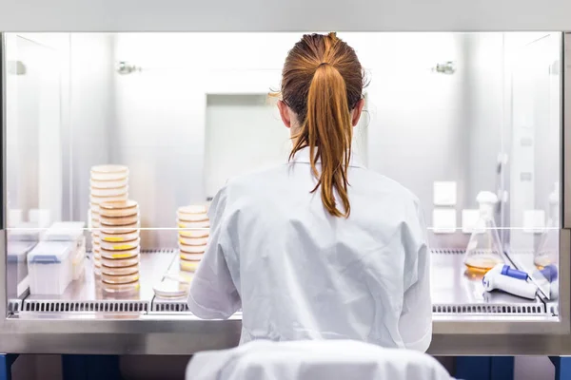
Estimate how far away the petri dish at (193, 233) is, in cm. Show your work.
Edges: (178, 234), (209, 232)
Real span ≈ 7.9 cm
Span in pixels = √((209 - 178)² + (234 - 232)²) = 31 px
Focal length ≈ 760 px
Distance from the camera = focal length · real span / span in pixels = 760 · 7.9 / 31 = 193.7 cm
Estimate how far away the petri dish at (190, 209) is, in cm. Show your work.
Edges: (177, 209), (207, 209)
Real span ≈ 8.4 cm
Span in pixels = 207 - 177 = 30 px
Distance from the camera = focal length · real span / span in pixels = 760 · 8.4 / 30 = 212.8 cm
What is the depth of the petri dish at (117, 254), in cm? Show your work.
Edges: (100, 254), (139, 252)
Real span ≈ 9.9 cm
Span in pixels = √((139 - 100)² + (254 - 252)²) = 39 px
Distance from the camera = focal length · real span / span in pixels = 760 · 9.9 / 39 = 192.9 cm
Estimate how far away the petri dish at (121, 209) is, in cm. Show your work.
Edges: (98, 210), (138, 207)
Real span ≈ 10.0 cm
Span in pixels = √((138 - 98)² + (210 - 207)²) = 40 px
Distance from the camera = focal length · real span / span in pixels = 760 · 10.0 / 40 = 190.0 cm
